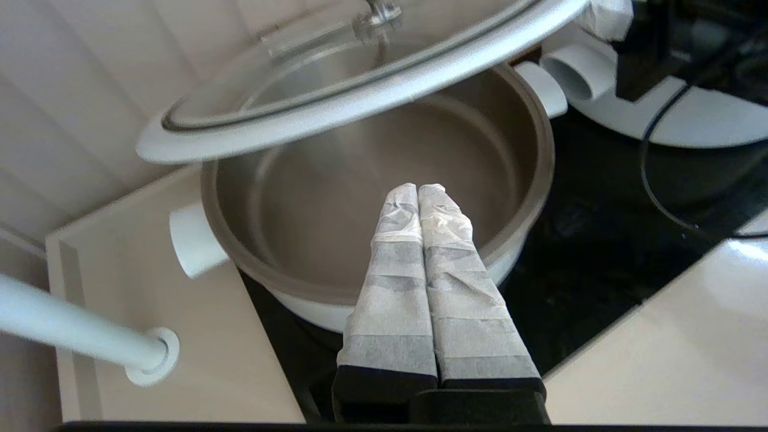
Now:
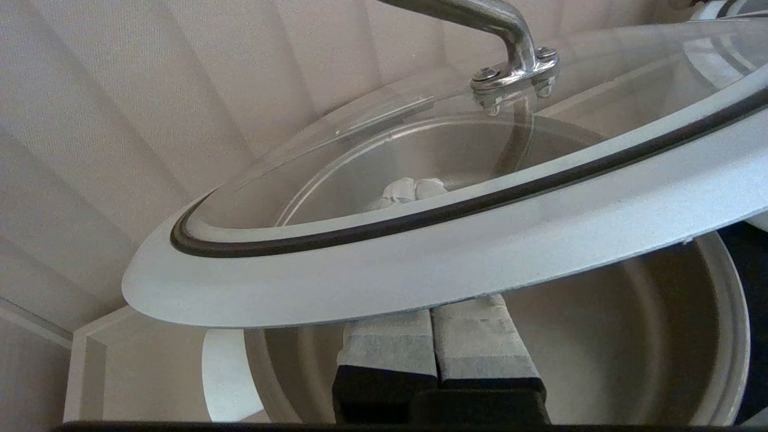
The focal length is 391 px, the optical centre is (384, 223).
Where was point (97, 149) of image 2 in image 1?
[54, 68]
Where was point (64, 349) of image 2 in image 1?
[37, 255]
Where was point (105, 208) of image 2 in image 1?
[65, 125]
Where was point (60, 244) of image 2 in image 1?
[24, 159]
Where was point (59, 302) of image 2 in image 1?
[26, 215]
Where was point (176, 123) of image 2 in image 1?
[127, 46]
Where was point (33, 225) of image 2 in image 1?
out of view
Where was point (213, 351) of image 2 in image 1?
[180, 224]
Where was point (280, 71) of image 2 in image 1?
[219, 1]
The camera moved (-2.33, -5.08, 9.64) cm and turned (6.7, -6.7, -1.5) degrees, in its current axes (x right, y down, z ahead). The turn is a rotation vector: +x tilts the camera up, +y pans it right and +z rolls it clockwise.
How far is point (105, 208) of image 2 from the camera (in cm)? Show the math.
Match in image 1: (65, 125)
Lens distortion: small
Corrected for the turn = (65, 125) rotated by (-6.7, 6.7, 1.5) degrees = (142, 171)
Shift in x = 142 - 105 = 37 px
Pixels from centre = 142 - 384 = -242 px
Depth = (focal length * move right - pixels from centre * move ahead) / shift = (391 * (-2.33) - (-242) * 9.64) / 37 = (-911.03 - (-2332.88)) / 37 = 1421.85 / 37 = 38.4 cm
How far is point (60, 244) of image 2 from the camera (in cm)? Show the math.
Match in image 1: (24, 159)
Lens distortion: small
Corrected for the turn = (24, 159) rotated by (-6.7, 6.7, 1.5) degrees = (105, 201)
Shift in x = 105 - 60 = 45 px
Pixels from centre = 105 - 384 = -279 px
Depth = (focal length * move right - pixels from centre * move ahead) / shift = (391 * (-2.33) - (-279) * 9.64) / 45 = (-911.03 - (-2689.56)) / 45 = 1778.53 / 45 = 39.5 cm
